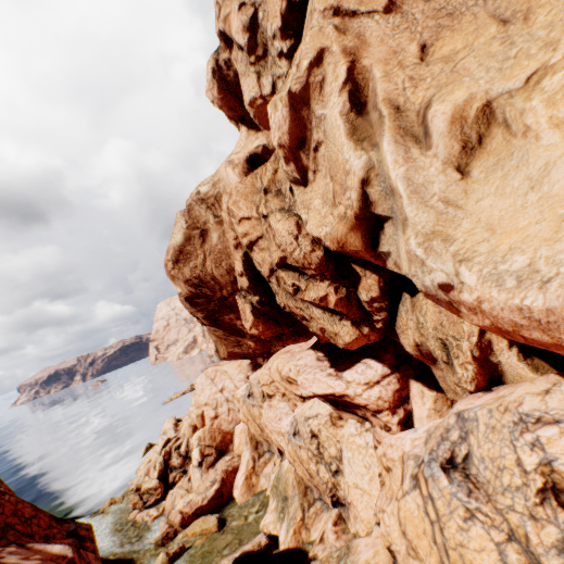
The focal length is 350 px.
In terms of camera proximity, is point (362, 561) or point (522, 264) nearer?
point (522, 264)

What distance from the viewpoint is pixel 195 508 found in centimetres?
2973

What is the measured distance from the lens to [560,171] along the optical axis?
5394mm

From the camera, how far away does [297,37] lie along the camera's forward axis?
531 inches

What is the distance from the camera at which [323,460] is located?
65.9 ft

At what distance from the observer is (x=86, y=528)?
14.5 m

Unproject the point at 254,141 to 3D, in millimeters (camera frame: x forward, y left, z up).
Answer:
(22381, 1622, 8774)

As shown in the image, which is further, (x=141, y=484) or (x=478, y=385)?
(x=141, y=484)

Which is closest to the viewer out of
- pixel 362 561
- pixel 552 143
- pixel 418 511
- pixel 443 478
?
pixel 552 143

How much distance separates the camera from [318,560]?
14122 millimetres

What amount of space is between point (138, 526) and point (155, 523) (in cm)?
175

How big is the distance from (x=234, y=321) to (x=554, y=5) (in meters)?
25.9

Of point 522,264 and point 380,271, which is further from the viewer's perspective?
point 380,271

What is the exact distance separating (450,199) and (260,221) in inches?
317

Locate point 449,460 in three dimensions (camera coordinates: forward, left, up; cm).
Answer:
(844, -429, -455)

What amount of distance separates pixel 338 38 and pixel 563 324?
30.6 feet

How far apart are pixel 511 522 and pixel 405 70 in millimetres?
10519

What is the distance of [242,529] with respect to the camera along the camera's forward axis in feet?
83.7

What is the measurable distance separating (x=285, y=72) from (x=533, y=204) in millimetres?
11888

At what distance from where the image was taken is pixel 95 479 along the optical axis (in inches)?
2017

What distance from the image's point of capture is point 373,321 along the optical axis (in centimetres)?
1247

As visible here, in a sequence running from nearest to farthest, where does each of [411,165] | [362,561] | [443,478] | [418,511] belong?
[411,165] → [443,478] → [418,511] → [362,561]

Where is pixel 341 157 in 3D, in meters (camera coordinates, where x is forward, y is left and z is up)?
(9.21, -1.60, 3.28)
